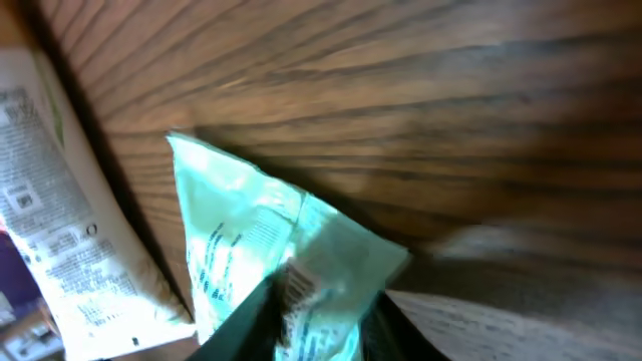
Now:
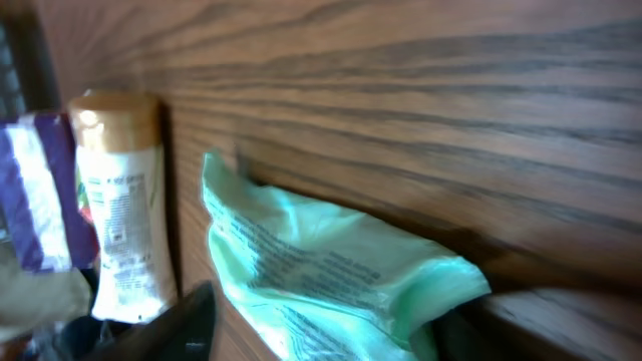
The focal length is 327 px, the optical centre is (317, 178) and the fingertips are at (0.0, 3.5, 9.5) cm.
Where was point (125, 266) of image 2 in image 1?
[63, 250]
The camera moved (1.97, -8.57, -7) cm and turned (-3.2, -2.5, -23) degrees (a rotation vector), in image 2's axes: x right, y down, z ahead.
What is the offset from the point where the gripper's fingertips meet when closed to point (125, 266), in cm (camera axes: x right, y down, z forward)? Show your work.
In image 1: (63, 250)
Lens distortion: small
With the camera's turn undone = (63, 250) rotated by (3.2, 2.5, 23) degrees = (81, 131)
Disparity in y = 131 - 266 = -135 px
Pixels from centre = 131 - 178 = -47 px
Depth = (focal length × move down - pixels from centre × move ahead) / disparity = (327 × (-8.57) - (-47) × (-7)) / (-135) = (-2802.39 - 329) / (-135) = -3131.39 / (-135) = 23.2 cm
Right of the camera ≈ -13.8 cm
Down from the camera ≈ 6.3 cm
Offset = (right, down, depth) - fingertips = (-13.8, 6.3, 23.2) - (0.0, 3.5, 9.5) = (-13.8, 2.8, 13.7) cm
Is that point where the fingertips would close? no
